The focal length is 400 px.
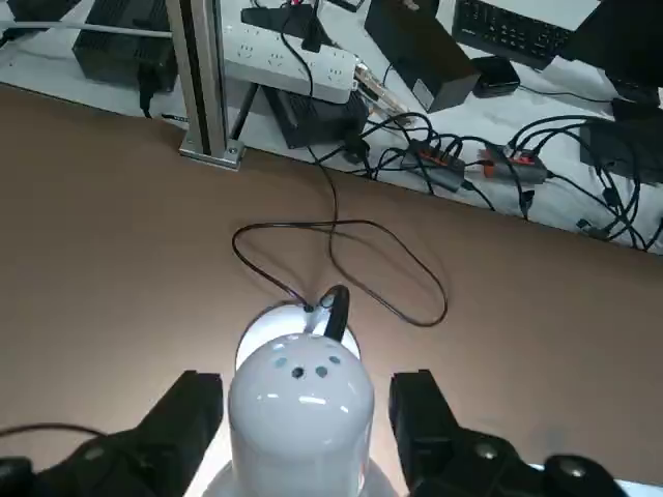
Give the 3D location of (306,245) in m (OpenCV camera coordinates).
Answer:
(-0.037, -0.009, 0.521)

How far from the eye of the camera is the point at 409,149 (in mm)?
595

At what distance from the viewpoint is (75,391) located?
0.40 meters

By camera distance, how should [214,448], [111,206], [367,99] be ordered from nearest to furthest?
[214,448]
[111,206]
[367,99]

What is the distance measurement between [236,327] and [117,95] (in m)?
0.39

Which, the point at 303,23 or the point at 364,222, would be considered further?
the point at 303,23

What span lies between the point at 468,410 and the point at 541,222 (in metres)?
0.32

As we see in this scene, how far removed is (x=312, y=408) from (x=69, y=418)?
1.276ft

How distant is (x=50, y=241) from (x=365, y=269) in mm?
377

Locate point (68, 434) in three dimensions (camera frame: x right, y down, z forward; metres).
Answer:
(-0.258, 0.177, 0.386)

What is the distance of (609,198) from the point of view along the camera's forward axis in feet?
2.14

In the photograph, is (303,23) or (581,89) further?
(581,89)

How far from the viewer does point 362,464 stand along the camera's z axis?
142 millimetres

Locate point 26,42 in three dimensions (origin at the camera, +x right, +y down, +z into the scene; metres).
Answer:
(-0.449, -0.306, 0.581)

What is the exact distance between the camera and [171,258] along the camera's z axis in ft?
1.58

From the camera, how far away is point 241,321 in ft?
1.52

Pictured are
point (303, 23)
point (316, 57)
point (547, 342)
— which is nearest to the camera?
point (547, 342)

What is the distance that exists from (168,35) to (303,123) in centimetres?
22.2

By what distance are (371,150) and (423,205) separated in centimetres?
11.9

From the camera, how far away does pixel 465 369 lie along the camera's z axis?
1.606 ft

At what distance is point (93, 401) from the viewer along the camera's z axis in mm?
402

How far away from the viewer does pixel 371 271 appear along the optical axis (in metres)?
0.52
